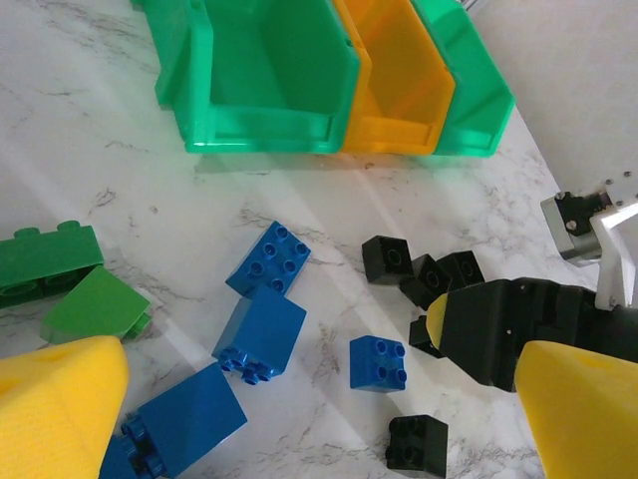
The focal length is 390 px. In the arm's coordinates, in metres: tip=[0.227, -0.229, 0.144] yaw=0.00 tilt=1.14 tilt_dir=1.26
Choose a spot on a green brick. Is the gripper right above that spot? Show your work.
Green brick: at (43, 264)
Where the gripper would land: (191, 403)
Error right in the picture ≈ -0.071 m
Error up in the picture ≈ 0.047 m
Picture right, in the arm's axes = (cos(yaw), sin(yaw)) = (cos(0.00), sin(0.00)) = (1.000, 0.000)
Picture up, in the arm's axes = (-sin(yaw), cos(yaw)) = (0.000, 1.000)
Move = error right · picture right + error up · picture up = -0.071 · (1.000, 0.000) + 0.047 · (0.000, 1.000) = (-0.071, 0.047) m
Goal = tip + move = (0.227, -0.229) + (-0.071, 0.047) = (0.156, -0.182) m
Distance to move = √((-0.071)² + 0.047²) = 0.085 m
Lined up (within 0.02 m)? 0.085 ≥ 0.02, so no
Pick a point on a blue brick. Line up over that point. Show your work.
Blue brick: at (377, 371)
Where the gripper would land: (191, 403)
Error right in the picture ≈ 0.114 m
Error up in the picture ≈ 0.028 m
Picture right, in the arm's axes = (cos(yaw), sin(yaw)) = (cos(0.00), sin(0.00)) = (1.000, 0.000)
Picture up, in the arm's axes = (-sin(yaw), cos(yaw)) = (0.000, 1.000)
Move = error right · picture right + error up · picture up = 0.114 · (1.000, 0.000) + 0.028 · (0.000, 1.000) = (0.114, 0.028) m
Goal = tip + move = (0.227, -0.229) + (0.114, 0.028) = (0.341, -0.201) m
Distance to move = √(0.114² + 0.028²) = 0.117 m
Lined up to begin with (within 0.02 m)? 0.117 ≥ 0.02, so no
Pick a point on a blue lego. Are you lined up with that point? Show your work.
Blue lego: at (257, 339)
Where the gripper would land: (191, 403)
Error right in the picture ≈ 0.028 m
Error up in the picture ≈ 0.032 m
Picture right, in the arm's axes = (cos(yaw), sin(yaw)) = (cos(0.00), sin(0.00)) = (1.000, 0.000)
Picture up, in the arm's axes = (-sin(yaw), cos(yaw)) = (0.000, 1.000)
Move = error right · picture right + error up · picture up = 0.028 · (1.000, 0.000) + 0.032 · (0.000, 1.000) = (0.028, 0.032) m
Goal = tip + move = (0.227, -0.229) + (0.028, 0.032) = (0.255, -0.197) m
Distance to move = √(0.028² + 0.032²) = 0.043 m
Lined up (within 0.02 m)? 0.043 ≥ 0.02, so no
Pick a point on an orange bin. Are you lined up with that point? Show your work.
Orange bin: at (406, 85)
Where the gripper would land: (191, 403)
Error right in the picture ≈ 0.153 m
Error up in the picture ≈ 0.298 m
Picture right, in the arm's axes = (cos(yaw), sin(yaw)) = (cos(0.00), sin(0.00)) = (1.000, 0.000)
Picture up, in the arm's axes = (-sin(yaw), cos(yaw)) = (0.000, 1.000)
Move = error right · picture right + error up · picture up = 0.153 · (1.000, 0.000) + 0.298 · (0.000, 1.000) = (0.153, 0.298) m
Goal = tip + move = (0.227, -0.229) + (0.153, 0.298) = (0.380, 0.069) m
Distance to move = √(0.153² + 0.298²) = 0.335 m
Lined up (within 0.02 m)? 0.335 ≥ 0.02, so no
